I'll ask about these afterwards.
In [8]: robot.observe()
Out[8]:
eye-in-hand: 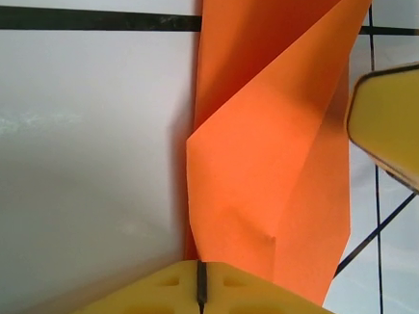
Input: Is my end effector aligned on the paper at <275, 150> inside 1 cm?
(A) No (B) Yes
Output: (A) No
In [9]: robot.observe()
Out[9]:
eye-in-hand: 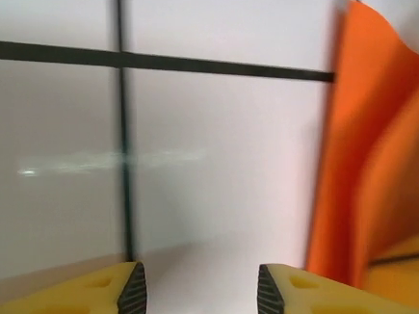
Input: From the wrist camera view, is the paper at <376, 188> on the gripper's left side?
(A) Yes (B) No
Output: (B) No
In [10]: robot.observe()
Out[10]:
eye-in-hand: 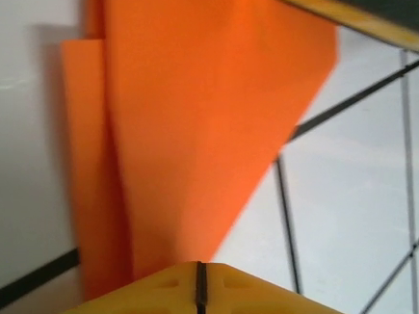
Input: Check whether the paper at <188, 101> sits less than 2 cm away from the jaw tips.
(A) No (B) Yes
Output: (A) No
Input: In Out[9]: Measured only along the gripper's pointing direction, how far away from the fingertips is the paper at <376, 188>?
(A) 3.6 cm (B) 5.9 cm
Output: (B) 5.9 cm
